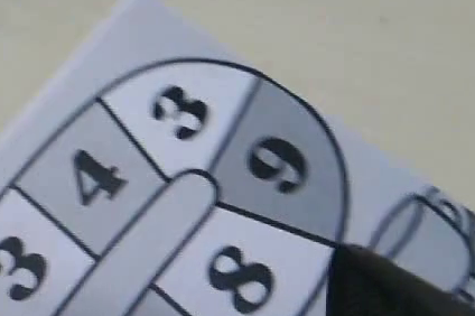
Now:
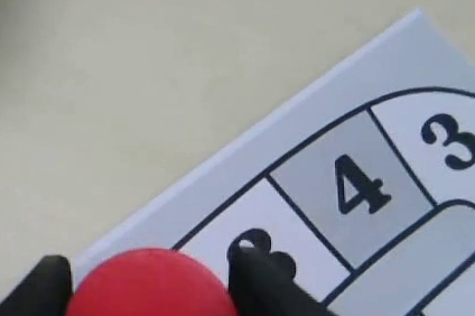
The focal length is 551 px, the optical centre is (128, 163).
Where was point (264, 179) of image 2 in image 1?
[12, 190]
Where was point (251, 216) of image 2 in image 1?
[4, 226]
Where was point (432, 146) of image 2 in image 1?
[162, 121]
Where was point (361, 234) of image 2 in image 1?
[102, 221]
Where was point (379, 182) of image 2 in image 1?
[114, 168]
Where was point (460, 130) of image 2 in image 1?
[189, 99]
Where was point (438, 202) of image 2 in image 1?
[169, 175]
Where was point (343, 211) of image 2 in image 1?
[84, 203]
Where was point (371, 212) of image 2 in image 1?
[110, 198]
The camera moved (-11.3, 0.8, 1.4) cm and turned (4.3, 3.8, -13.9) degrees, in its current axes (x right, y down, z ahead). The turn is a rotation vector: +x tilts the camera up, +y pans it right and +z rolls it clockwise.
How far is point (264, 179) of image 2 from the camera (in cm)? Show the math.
Same point in image 1: (12, 190)
Lens distortion: small
With the camera's turn undone = (12, 190) rotated by (-4.3, -3.8, 13.9) degrees = (-35, 198)
Parallax in x = -35 - 264 = -299 px
Pixels from centre = -35 - 128 = -163 px
Depth = (focal length · move right - pixels from centre · move ahead) / parallax = (551 · (-11.3) - (-163) · 1.4) / (-299) = (-6226.3 - (-228.2)) / (-299) = -5998.1 / (-299) = 20.1 cm
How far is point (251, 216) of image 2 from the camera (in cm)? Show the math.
Same point in image 1: (4, 226)
Lens distortion: small
With the camera's turn undone = (4, 226) rotated by (-4.3, -3.8, 13.9) degrees = (-53, 232)
Parallax in x = -53 - 251 = -304 px
Pixels from centre = -53 - 128 = -181 px
Depth = (focal length · move right - pixels from centre · move ahead) / parallax = (551 · (-11.3) - (-181) · 1.4) / (-304) = (-6226.3 - (-253.4)) / (-304) = -5972.9 / (-304) = 19.6 cm
